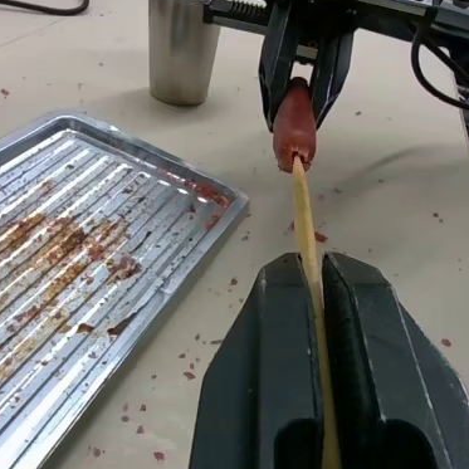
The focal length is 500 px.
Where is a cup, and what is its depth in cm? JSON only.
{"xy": [181, 40], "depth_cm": 36.2}
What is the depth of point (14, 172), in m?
0.274
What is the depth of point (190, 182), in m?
0.302
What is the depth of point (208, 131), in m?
0.364
